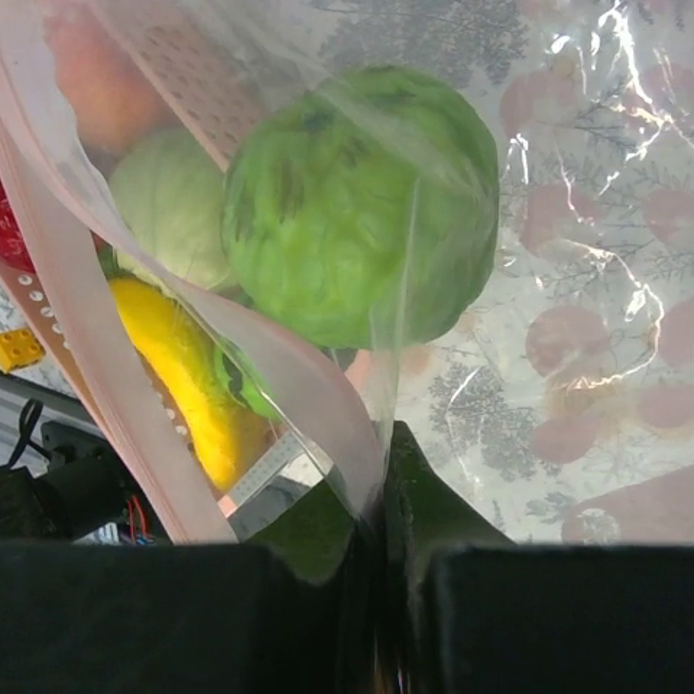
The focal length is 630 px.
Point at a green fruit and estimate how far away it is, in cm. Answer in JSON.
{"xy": [362, 188], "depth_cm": 13.5}
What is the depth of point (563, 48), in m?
0.29
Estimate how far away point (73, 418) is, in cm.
56.8
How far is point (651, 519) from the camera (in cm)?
32.3
